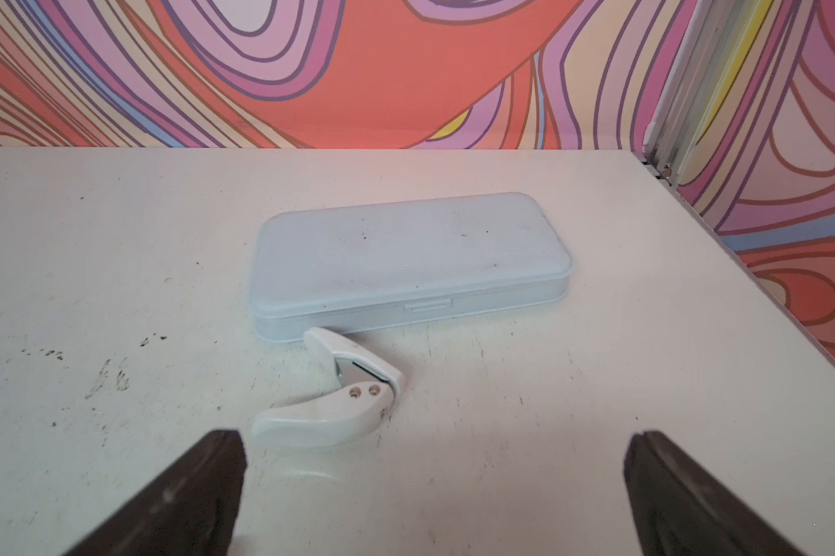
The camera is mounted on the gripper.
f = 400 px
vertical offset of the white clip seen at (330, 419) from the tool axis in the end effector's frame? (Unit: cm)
down 6.3 cm
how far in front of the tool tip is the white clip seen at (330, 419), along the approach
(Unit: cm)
~6.1 cm
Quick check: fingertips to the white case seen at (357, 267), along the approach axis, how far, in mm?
~141 mm
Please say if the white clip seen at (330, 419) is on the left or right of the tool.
left
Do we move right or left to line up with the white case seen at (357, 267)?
left
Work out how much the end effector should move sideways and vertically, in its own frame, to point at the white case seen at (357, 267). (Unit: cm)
left 5.5 cm / down 3.8 cm
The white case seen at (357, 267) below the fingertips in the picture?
no
